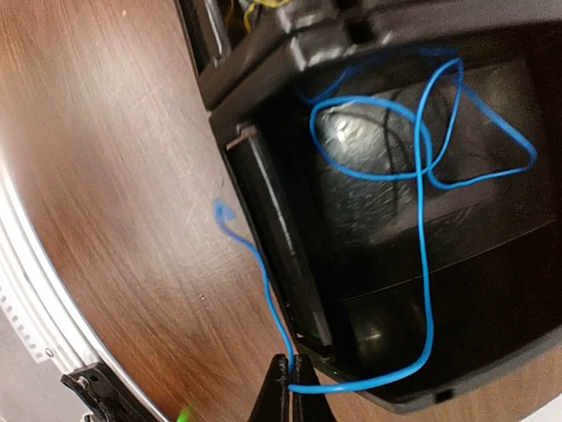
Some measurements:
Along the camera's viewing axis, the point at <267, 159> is 10 cm out.
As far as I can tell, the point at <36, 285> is 18 cm from the camera.
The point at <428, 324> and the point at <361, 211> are 6 cm apart.
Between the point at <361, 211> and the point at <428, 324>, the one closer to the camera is the point at <428, 324>.
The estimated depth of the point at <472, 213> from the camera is 14 cm.
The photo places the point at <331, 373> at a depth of 11 cm.
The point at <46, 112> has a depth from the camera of 15 cm.
